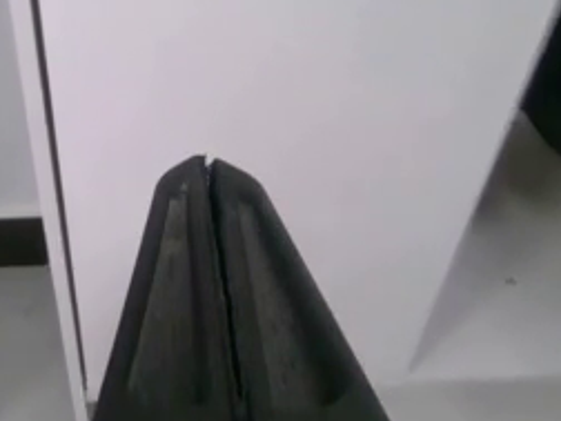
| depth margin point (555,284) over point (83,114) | 0.316 meters |
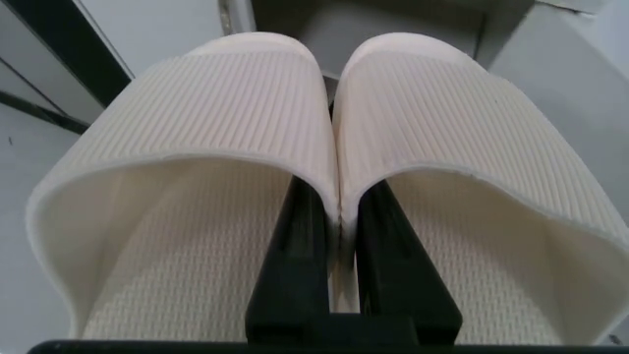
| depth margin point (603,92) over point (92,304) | 0.313 meters |
